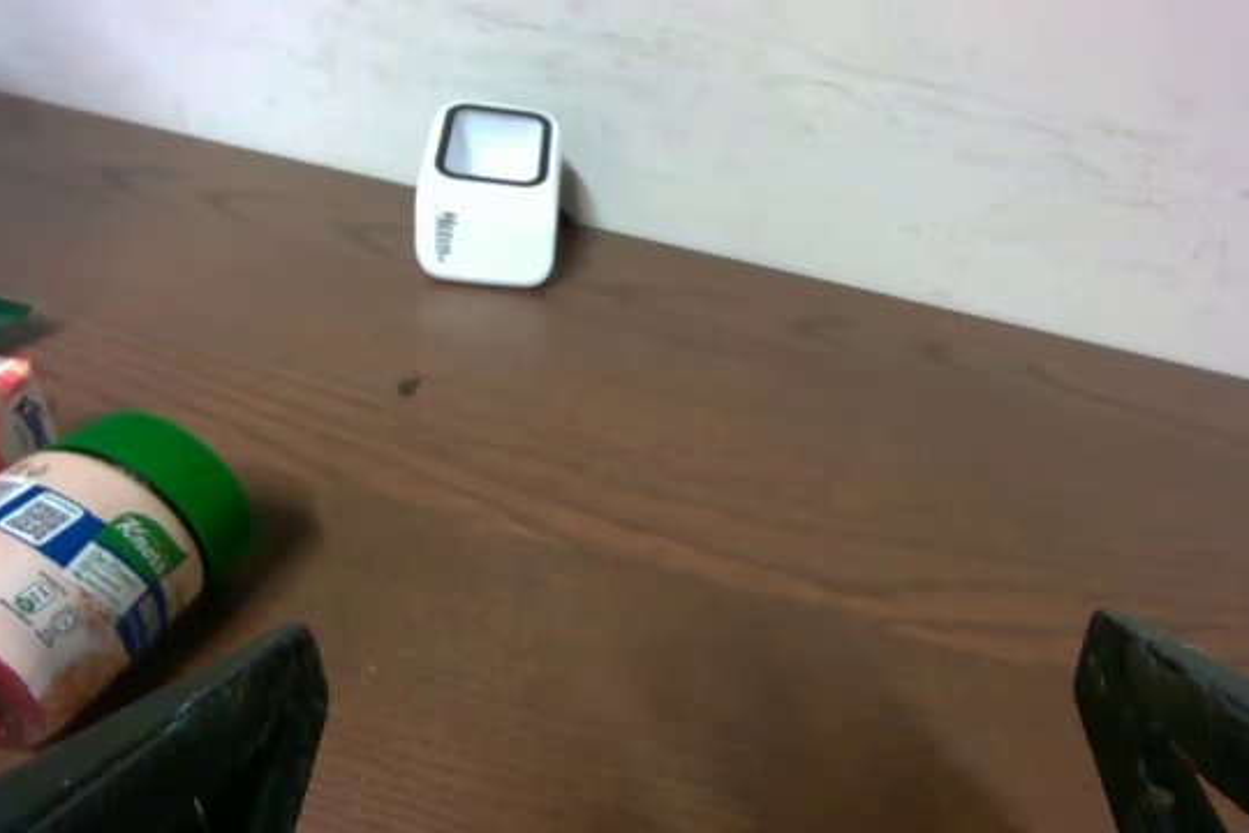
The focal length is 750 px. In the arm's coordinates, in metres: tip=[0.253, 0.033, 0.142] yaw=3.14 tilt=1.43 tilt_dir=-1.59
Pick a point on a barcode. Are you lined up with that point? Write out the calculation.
Barcode: at (38, 521)
Where the gripper would land if lowered vertically: below the picture
Error right in the picture ≈ -0.169 m
Error up in the picture ≈ 0.093 m
Picture right, in the arm's axes = (cos(yaw), sin(yaw)) = (cos(3.14), sin(3.14)) = (-1.000, 0.002)
Picture up, in the arm's axes = (-sin(yaw), cos(yaw)) = (-0.002, -1.000)
Move = error right × picture right + error up × picture up = -0.169 × (-1.000, 0.002) + 0.093 × (-0.002, -1.000) = (0.169, -0.093) m
Target = tip + move = (0.253, 0.033) + (0.169, -0.093) = (0.422, -0.060) m
Distance to move = √(0.169² + (-0.093)²) = 0.193 m
Lined up (within 0.02 m)? 0.193 ≥ 0.02, so no
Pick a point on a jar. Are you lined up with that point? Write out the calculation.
Jar: at (100, 531)
Where the gripper would land if lowered vertically: below the picture
Error right in the picture ≈ -0.158 m
Error up in the picture ≈ 0.098 m
Picture right, in the arm's axes = (cos(yaw), sin(yaw)) = (cos(3.14), sin(3.14)) = (-1.000, 0.002)
Picture up, in the arm's axes = (-sin(yaw), cos(yaw)) = (-0.002, -1.000)
Move = error right × picture right + error up × picture up = -0.158 × (-1.000, 0.002) + 0.098 × (-0.002, -1.000) = (0.158, -0.098) m
Target = tip + move = (0.253, 0.033) + (0.158, -0.098) = (0.411, -0.065) m
Distance to move = √(0.158² + (-0.098)²) = 0.186 m
Lined up (within 0.02 m)? 0.186 ≥ 0.02, so no
